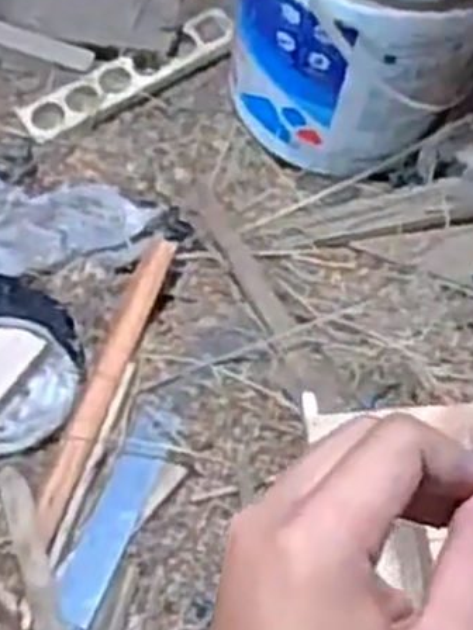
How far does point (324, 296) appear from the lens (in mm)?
1117

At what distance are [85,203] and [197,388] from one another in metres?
0.256

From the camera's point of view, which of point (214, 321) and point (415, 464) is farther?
point (214, 321)

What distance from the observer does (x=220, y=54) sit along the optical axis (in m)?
1.281

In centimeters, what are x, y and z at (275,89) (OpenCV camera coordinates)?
(4.1, -24.1, 114.6)

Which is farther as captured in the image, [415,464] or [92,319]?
[92,319]

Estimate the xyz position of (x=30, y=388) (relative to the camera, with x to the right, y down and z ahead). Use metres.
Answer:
(-0.185, 0.066, 1.025)

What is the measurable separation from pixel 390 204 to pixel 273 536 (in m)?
0.895

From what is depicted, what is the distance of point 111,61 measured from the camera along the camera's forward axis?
129.3 cm

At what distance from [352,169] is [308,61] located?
0.162 meters

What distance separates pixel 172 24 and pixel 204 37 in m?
0.043

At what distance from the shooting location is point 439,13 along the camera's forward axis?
0.978 meters

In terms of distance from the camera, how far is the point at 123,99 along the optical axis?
1.274m

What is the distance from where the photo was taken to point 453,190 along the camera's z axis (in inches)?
45.97

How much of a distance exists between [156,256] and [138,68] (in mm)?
296

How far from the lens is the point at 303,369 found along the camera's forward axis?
3.460 feet

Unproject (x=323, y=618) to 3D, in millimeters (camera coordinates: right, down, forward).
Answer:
(24, 83, 300)

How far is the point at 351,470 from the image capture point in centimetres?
31.6

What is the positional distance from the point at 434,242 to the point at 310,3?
30.2 cm

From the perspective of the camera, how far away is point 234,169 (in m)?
1.235
